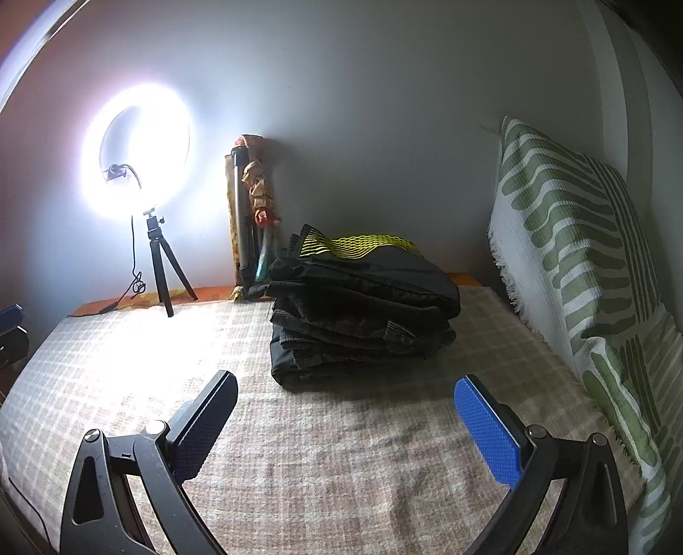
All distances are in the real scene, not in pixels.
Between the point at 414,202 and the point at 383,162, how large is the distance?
0.11 meters

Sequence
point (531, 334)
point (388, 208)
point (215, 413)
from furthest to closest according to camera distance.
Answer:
1. point (388, 208)
2. point (531, 334)
3. point (215, 413)

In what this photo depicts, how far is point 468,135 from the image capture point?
18.35 inches

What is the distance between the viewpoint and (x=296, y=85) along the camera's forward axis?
39.2 centimetres

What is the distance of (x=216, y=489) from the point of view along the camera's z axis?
0.16 metres

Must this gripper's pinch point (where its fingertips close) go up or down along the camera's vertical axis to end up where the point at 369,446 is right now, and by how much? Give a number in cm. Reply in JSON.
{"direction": "down", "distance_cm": 10.4}

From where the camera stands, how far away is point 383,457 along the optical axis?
20.6cm

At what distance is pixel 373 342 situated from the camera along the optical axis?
0.940ft

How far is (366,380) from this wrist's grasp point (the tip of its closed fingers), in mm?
186

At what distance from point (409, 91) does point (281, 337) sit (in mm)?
533

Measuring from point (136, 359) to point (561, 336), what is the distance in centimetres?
70.1

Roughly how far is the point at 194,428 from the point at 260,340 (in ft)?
1.07

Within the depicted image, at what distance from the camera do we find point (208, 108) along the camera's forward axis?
38.3 centimetres

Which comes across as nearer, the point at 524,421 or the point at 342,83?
the point at 524,421

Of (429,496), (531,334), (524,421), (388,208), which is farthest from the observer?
(388,208)

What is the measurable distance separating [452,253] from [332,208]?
299 mm

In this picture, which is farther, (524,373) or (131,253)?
(131,253)

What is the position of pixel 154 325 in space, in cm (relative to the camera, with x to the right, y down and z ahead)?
(-36.7, 5.6, 41.5)

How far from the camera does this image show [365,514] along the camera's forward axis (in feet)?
0.51

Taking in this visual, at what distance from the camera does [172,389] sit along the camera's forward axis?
0.27 metres

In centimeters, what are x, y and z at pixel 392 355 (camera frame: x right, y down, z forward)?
(5.8, 7.1, 30.3)

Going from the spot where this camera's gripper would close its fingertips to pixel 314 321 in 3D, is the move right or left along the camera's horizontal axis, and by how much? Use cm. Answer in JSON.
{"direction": "left", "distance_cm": 3.2}

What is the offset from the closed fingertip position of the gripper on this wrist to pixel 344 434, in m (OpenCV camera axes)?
(0.000, 0.098, 0.102)

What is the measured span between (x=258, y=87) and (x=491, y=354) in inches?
24.75

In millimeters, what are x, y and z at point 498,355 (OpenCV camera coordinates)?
(223, 86, 325)

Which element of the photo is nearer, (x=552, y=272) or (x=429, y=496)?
(x=429, y=496)

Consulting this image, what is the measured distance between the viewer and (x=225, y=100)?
1.255 feet
